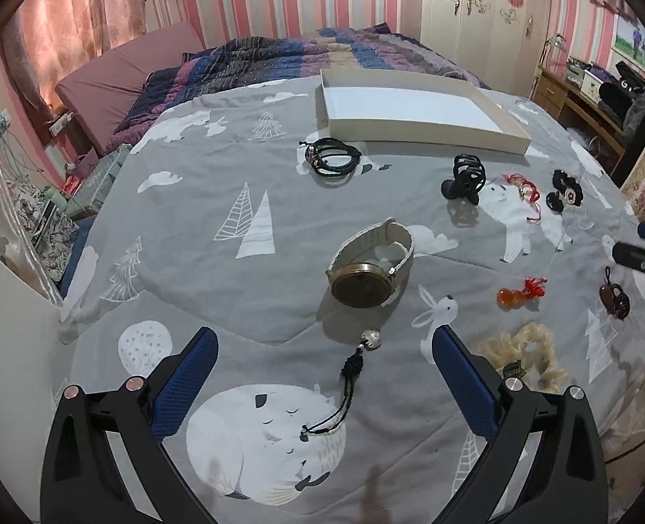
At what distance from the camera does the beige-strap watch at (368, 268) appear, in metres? 0.17
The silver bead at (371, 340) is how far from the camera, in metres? 0.18
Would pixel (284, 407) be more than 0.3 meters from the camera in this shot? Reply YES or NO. NO.
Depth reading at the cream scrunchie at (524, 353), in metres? 0.15
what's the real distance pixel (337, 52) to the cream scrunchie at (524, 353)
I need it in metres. 1.80
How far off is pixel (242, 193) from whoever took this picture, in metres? 0.27
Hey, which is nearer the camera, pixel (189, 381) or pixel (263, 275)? pixel (189, 381)
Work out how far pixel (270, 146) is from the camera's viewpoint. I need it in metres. 0.32
